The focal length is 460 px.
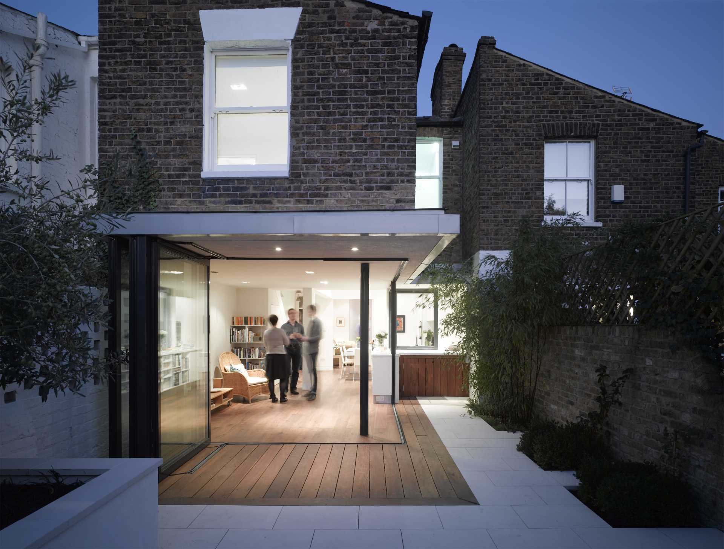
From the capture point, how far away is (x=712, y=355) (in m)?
3.29

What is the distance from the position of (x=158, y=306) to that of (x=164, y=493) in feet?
5.55

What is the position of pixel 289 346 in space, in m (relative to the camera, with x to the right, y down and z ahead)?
(-1.38, 1.38, 8.81)

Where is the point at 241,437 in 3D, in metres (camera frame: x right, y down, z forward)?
(-1.57, 2.12, 6.05)

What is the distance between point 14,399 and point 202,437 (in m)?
2.73

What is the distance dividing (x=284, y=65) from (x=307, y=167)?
3.77 feet

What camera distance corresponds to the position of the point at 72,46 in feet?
23.2

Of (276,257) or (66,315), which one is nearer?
(66,315)

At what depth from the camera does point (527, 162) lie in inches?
305

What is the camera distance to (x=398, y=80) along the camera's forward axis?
459 cm

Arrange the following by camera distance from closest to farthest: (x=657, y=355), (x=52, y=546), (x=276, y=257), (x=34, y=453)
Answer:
(x=52, y=546) < (x=34, y=453) < (x=657, y=355) < (x=276, y=257)

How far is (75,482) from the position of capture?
8.59 feet

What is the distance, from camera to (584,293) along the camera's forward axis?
5.38 metres

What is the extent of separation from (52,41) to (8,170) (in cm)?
606

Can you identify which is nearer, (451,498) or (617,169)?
(451,498)

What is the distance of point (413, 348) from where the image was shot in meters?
10.2

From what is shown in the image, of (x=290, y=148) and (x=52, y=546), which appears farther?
(x=290, y=148)

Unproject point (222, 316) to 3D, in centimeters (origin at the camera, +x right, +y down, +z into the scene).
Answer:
(-318, 96, 1058)

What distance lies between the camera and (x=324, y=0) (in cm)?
464

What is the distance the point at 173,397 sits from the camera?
15.7ft

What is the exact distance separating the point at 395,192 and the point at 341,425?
3799mm

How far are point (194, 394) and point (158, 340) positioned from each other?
46.1 inches

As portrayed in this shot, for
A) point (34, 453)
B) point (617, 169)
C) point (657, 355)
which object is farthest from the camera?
point (617, 169)
